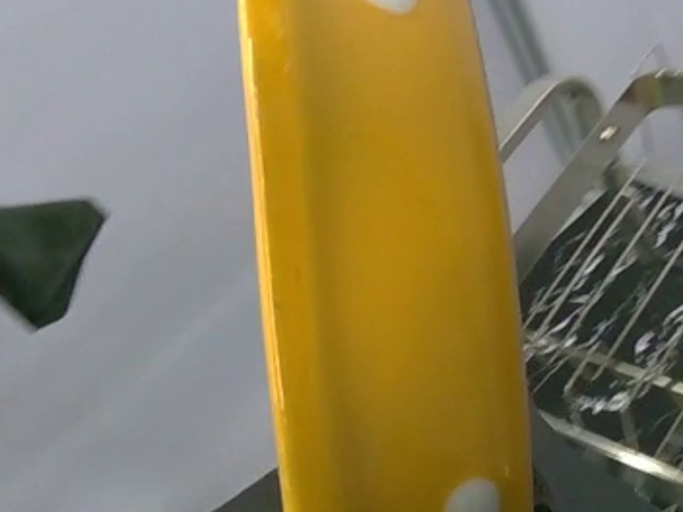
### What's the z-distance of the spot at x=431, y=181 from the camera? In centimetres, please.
The spot at x=431, y=181 sits about 7 cm away.

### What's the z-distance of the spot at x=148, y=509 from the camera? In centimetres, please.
The spot at x=148, y=509 sits about 95 cm away.

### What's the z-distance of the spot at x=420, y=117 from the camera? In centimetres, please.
The spot at x=420, y=117 sits about 7 cm away.

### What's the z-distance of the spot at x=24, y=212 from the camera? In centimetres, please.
The spot at x=24, y=212 sits about 36 cm away.

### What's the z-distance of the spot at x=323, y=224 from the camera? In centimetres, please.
The spot at x=323, y=224 sits about 7 cm away.

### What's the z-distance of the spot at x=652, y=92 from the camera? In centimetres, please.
The spot at x=652, y=92 sits about 47 cm away.

